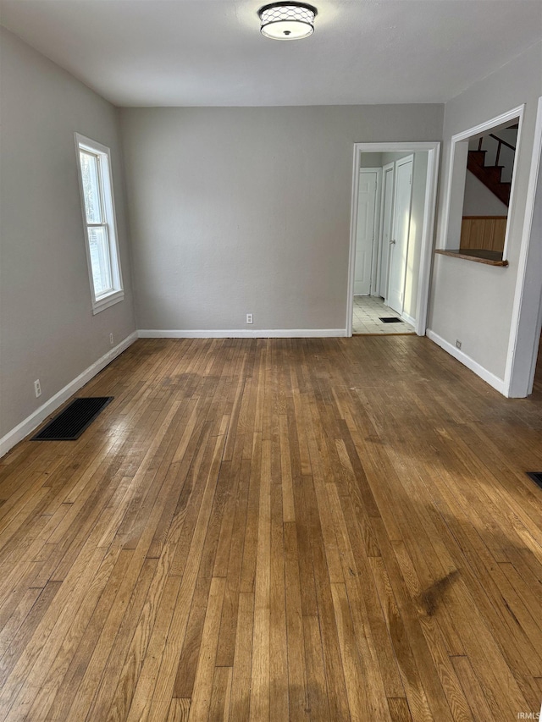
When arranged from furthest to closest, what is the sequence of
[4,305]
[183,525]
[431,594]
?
[4,305] → [183,525] → [431,594]

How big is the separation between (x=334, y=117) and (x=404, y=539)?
472 centimetres

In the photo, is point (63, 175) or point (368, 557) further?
point (63, 175)

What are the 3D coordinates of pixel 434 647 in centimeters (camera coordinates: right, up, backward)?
(58, -101, -166)

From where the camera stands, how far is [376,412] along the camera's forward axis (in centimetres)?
366

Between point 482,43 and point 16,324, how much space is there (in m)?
3.81

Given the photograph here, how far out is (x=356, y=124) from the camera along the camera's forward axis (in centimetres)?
530

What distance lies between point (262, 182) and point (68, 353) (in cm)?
300

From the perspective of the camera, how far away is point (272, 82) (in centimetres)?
429

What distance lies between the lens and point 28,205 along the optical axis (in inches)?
132

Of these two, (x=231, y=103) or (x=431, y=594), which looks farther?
(x=231, y=103)

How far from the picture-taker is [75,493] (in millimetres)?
2633

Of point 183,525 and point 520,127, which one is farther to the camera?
point 520,127

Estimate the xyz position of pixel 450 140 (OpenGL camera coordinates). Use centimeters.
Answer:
(194, 240, -511)

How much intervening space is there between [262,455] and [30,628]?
157cm

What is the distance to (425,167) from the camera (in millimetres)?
5941

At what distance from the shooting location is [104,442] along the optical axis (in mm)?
3236

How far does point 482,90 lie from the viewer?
4.26 meters

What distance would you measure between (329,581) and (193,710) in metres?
0.72

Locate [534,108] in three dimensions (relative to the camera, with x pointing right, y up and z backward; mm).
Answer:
(1914, 1831, -3416)

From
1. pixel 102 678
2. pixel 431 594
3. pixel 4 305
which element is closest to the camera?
pixel 102 678

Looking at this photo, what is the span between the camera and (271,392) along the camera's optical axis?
410cm

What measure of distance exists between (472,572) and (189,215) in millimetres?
4838
